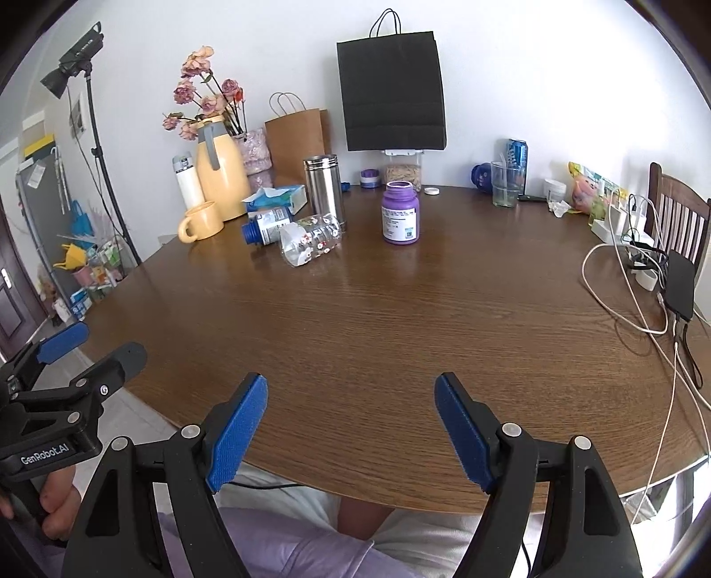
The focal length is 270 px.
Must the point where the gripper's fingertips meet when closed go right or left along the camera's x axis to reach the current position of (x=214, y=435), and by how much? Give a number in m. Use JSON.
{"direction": "left", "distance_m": 0.043}

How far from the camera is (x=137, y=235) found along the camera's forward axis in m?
1.339

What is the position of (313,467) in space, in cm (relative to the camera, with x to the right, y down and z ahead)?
(-3.0, 13.1, 18.6)

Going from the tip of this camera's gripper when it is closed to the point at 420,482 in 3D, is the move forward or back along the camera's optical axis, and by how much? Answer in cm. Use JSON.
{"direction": "forward", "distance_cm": 3.7}

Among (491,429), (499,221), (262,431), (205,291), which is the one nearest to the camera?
(491,429)

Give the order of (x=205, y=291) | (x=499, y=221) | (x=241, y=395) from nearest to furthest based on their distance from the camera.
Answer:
(x=241, y=395) → (x=205, y=291) → (x=499, y=221)

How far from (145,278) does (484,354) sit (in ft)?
2.227

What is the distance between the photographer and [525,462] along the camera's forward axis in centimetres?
5.3

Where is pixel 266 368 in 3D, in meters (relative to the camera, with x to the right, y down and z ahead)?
(-0.090, 0.070, 0.273)

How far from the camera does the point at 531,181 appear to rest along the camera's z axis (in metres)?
0.622

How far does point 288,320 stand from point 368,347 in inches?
4.35

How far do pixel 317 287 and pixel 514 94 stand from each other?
74.0cm

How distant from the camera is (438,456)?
0.592 ft

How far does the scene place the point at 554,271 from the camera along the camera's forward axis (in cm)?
34.4

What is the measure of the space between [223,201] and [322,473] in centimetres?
70.5

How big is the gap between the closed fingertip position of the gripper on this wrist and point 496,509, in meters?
0.094

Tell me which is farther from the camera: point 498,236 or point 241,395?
point 498,236

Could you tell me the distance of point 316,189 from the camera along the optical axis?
463 mm

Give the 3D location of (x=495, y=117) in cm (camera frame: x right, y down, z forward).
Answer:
(39.4, -50.8, 54.9)

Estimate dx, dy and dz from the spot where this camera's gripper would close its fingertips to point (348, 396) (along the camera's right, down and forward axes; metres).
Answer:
(-0.005, 0.049, 0.108)

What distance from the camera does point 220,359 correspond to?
290mm

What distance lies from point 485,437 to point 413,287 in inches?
11.62

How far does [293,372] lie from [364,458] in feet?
0.378

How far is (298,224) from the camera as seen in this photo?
1.346 feet

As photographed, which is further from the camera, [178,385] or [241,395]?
[178,385]

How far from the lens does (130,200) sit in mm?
1167

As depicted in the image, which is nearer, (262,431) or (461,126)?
(262,431)
